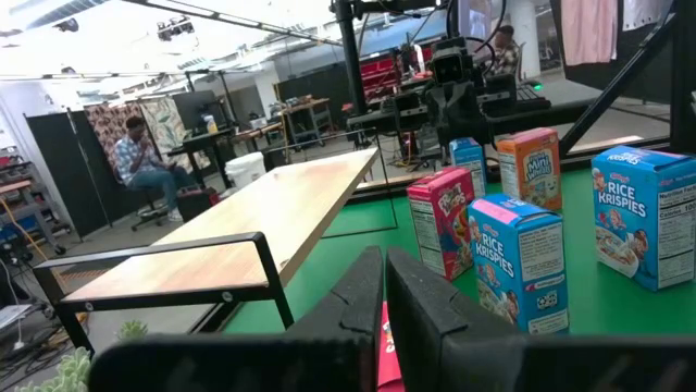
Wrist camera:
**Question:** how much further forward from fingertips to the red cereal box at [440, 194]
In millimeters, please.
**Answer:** Ignoring sideways offset, the red cereal box at [440, 194] is ahead of the fingertips along the tool axis by 286 millimeters.

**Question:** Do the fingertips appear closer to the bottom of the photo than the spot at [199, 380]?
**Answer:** No.

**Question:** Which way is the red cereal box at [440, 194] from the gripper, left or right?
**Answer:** With respect to the fingers, the red cereal box at [440, 194] is located on the right.

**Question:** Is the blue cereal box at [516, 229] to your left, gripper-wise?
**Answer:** No

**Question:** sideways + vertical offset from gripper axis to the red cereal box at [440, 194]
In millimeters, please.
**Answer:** To line the gripper up with the red cereal box at [440, 194] in its own frame, it should move 92 millimeters right and 77 millimeters down.

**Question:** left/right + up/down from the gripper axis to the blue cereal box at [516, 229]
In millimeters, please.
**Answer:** To line the gripper up with the blue cereal box at [516, 229] in its own frame, it should move 117 millimeters right and 59 millimeters down.

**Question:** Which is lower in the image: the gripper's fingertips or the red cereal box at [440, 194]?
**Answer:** In the image, the gripper's fingertips appear lower than the red cereal box at [440, 194].

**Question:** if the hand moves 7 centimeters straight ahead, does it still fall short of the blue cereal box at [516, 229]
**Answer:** Yes

